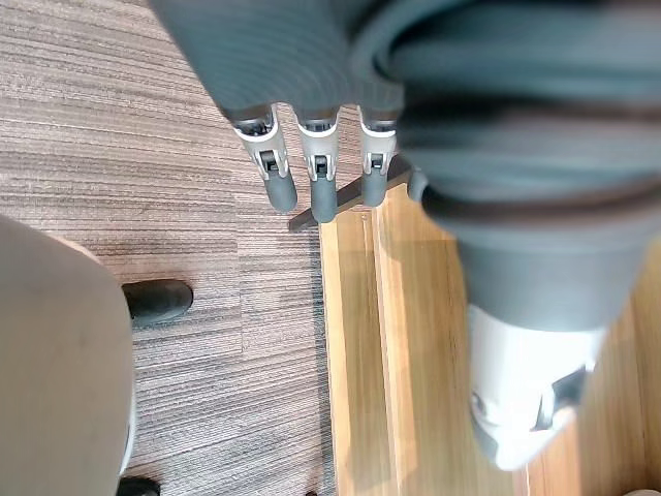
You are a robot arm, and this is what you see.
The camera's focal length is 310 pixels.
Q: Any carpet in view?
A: yes
